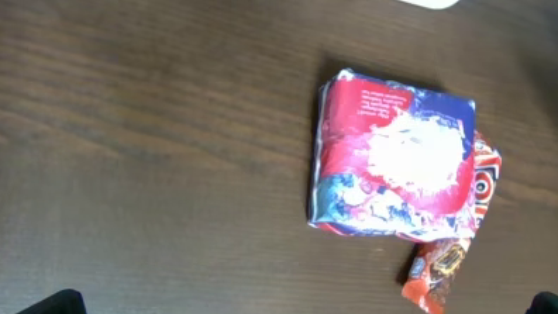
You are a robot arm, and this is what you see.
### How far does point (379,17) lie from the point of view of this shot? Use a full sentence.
The camera is separated from point (379,17) by 428 mm.

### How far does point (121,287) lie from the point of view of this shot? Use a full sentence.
The camera is separated from point (121,287) by 326 mm.

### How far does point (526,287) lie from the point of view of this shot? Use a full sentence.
The camera is separated from point (526,287) by 440 mm.

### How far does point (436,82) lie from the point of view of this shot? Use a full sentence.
The camera is separated from point (436,82) by 440 mm.

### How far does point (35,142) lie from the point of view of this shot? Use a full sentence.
The camera is separated from point (35,142) by 322 mm.

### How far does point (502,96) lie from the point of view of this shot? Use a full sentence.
The camera is separated from point (502,96) by 465 mm.

